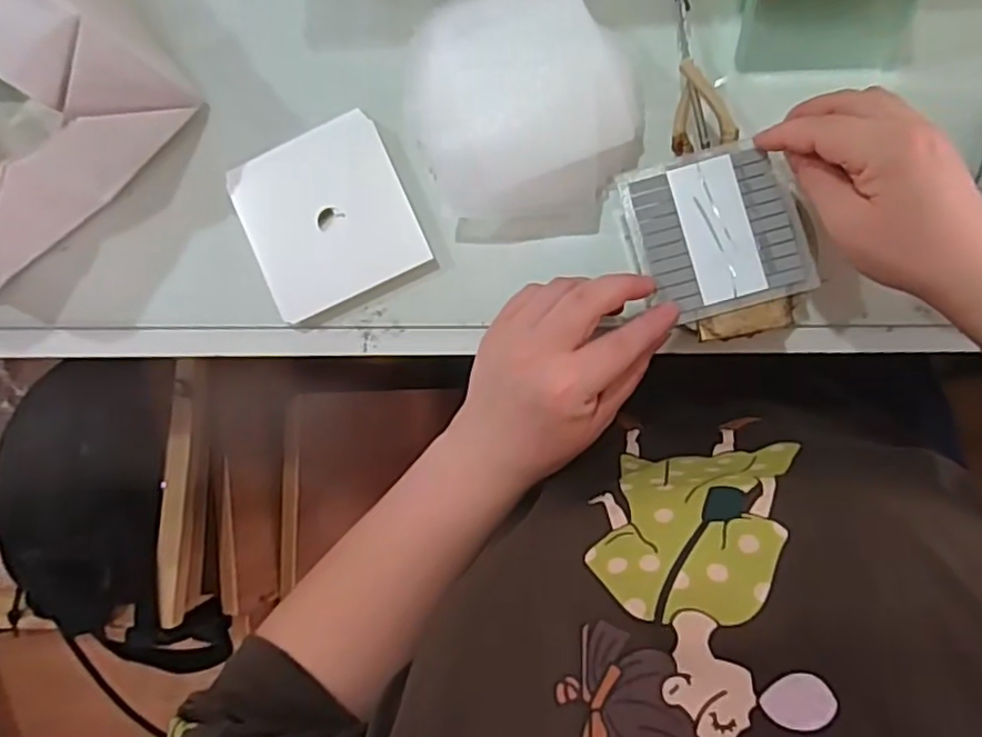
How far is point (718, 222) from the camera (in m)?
0.377
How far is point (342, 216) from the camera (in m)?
0.423
